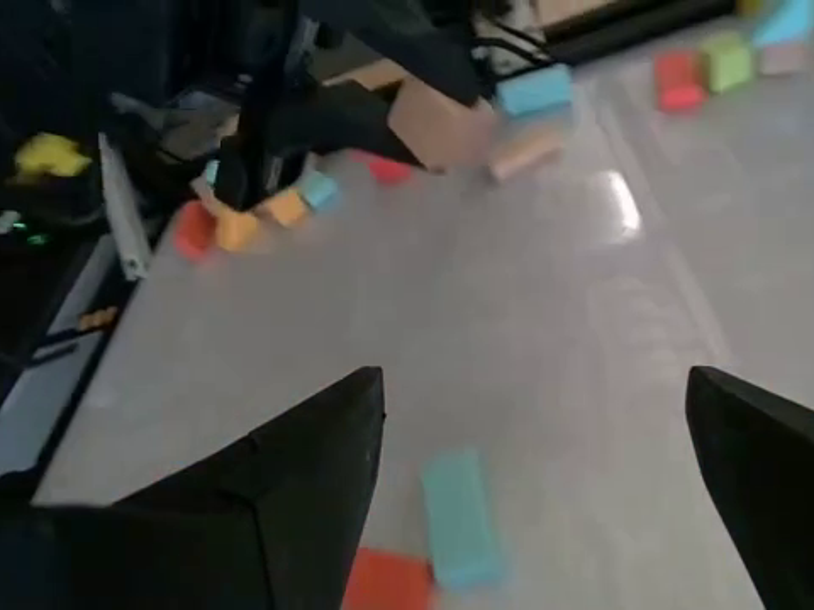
Tell me whether the red block at column 679, row 85 is left or right of the end effector. Use a full sentence.
Answer:
In the photo, the red block at column 679, row 85 is found to the right of the gripper.
How much farther forward along the gripper's pointing direction is the tan wooden block at column 540, row 141 than the fingertips? I need it in millimetres. Use a full sentence.
Answer:
The forward offset of the tan wooden block at column 540, row 141 from the gripper's fingertips along the tool axis is 372 mm.
Need to align with the blue block at column 468, row 565: what's my horizontal and vertical correction? I need it in millimetres. Use a full sentence.
Answer:
You point straight at the blue block at column 468, row 565 after moving 15 mm left and 149 mm down.
Measure how far the red block at column 679, row 85 sits above or below the gripper's centerline in the wrist view. I need it in millimetres. Use a full sentence.
Answer:
Relative to where the jaws point in the wrist view, the red block at column 679, row 85 is 65 mm up.
